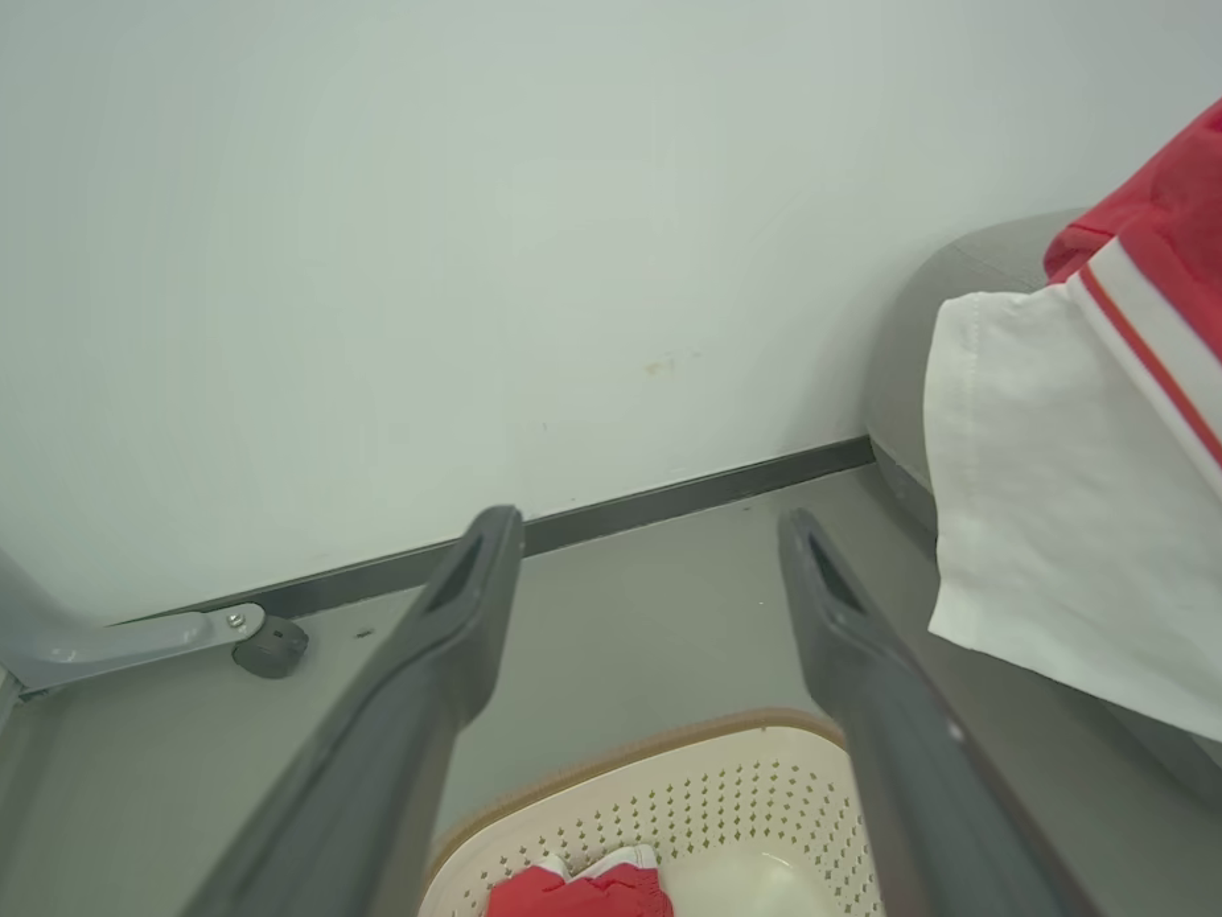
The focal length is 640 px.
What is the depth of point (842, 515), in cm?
78.3
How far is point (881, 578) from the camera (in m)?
0.704
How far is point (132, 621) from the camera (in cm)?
57.9
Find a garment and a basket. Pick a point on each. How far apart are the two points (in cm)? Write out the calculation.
Garment: pixel (597, 913), depth ≈ 40.6 cm
Basket: pixel (727, 790), depth ≈ 44.5 cm
Offset in the image plane ≈ 10.9 cm
Depth offset = 44.5 − 40.6 = 3.9 cm
Distance = √(offset in the image plane² + depth offset²) = √(10.9² + 3.9²) = 11.6 cm
